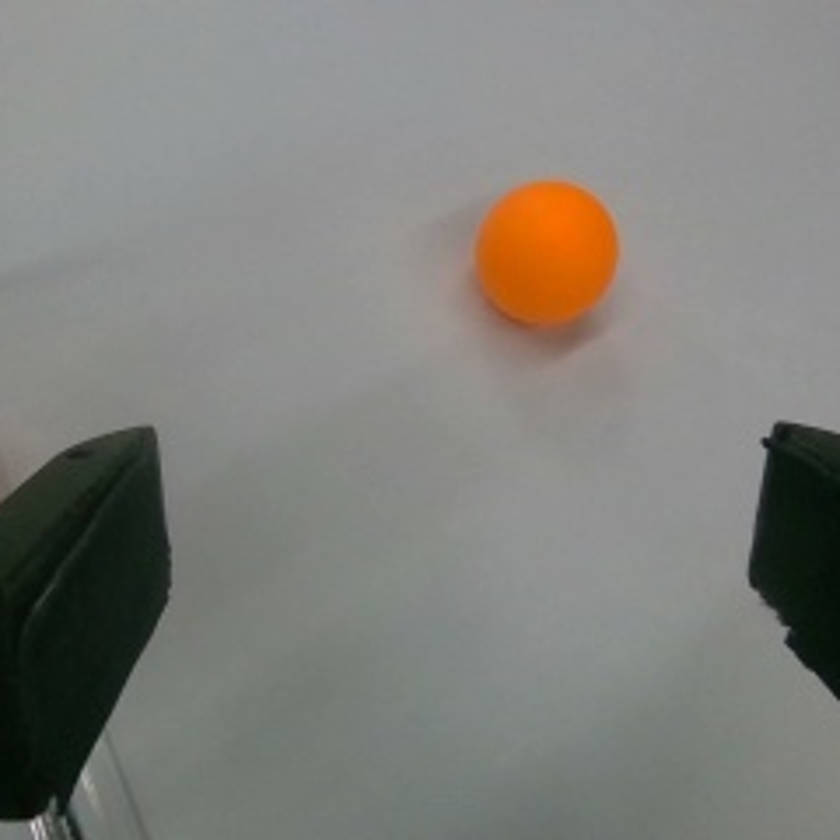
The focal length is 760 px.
[request] depth of the orange ball at (547, 236)
Tell me briefly.
[reply] 20 centimetres from the camera.
[request] Looking at the picture, what's the actual width of the orange ball at (547, 236)? Answer in a sentence.
[reply] I'd say 4 centimetres.
